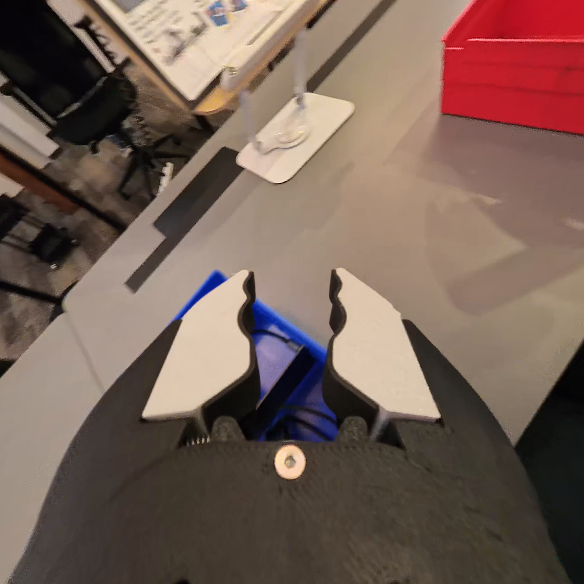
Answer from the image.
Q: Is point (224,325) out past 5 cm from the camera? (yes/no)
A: Yes
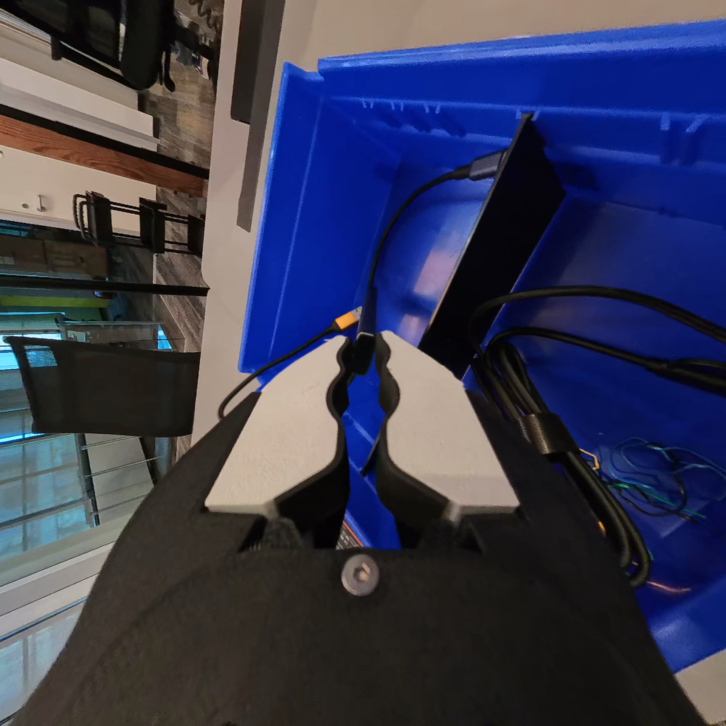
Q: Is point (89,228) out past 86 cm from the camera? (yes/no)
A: Yes
